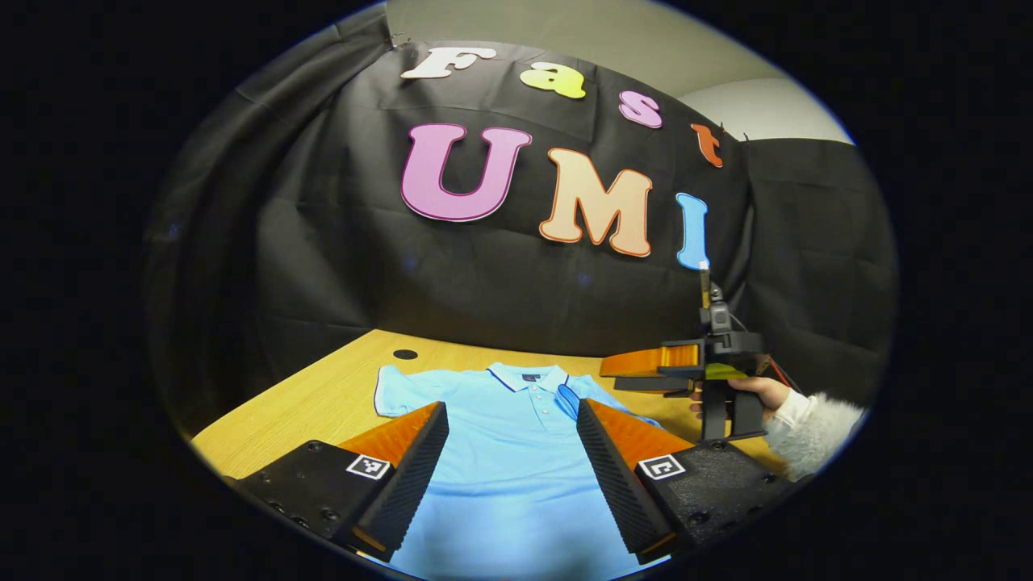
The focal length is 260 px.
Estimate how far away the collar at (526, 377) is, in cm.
51.0
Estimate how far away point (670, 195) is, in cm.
63.5
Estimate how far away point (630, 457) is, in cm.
7.5
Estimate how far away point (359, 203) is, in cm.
54.5
